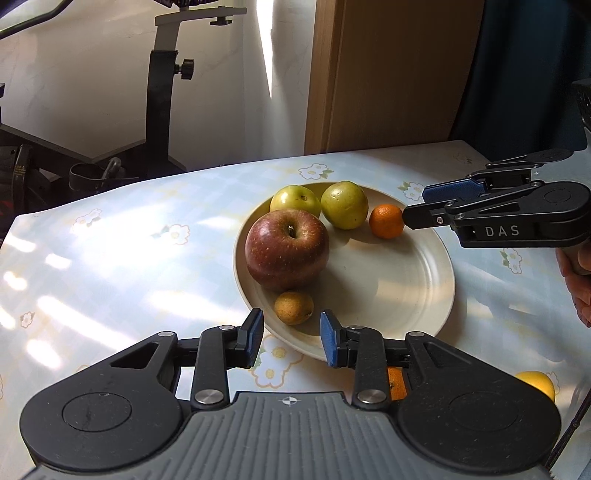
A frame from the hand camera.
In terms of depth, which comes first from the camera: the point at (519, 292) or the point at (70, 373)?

The point at (70, 373)

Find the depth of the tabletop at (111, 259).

247 millimetres

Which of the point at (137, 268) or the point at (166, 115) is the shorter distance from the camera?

The point at (137, 268)

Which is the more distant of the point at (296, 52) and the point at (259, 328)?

The point at (296, 52)

